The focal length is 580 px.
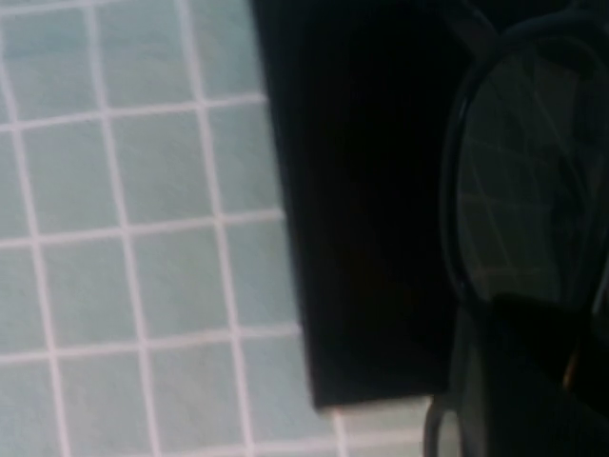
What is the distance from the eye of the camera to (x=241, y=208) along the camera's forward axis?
0.241 metres

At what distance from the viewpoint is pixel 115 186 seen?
9.47 inches

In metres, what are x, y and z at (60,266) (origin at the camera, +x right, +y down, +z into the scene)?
(-0.101, 0.011, 0.243)

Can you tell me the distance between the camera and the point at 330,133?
0.694 ft

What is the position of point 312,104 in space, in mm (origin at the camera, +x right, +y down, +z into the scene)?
(4, -50, 212)

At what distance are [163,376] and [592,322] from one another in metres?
0.187

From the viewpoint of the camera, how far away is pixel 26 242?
9.56 inches

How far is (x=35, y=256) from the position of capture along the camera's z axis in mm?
243

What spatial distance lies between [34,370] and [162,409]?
56 mm

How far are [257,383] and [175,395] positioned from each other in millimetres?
35

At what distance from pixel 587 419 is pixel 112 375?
21.1cm

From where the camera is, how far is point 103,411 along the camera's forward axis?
9.78 inches

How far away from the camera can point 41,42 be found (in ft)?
0.784

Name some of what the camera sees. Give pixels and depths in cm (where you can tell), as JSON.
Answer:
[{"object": "glasses", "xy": [528, 182]}, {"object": "dark case wall", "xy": [362, 210], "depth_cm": 21.2}]

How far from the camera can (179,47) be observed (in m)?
0.238
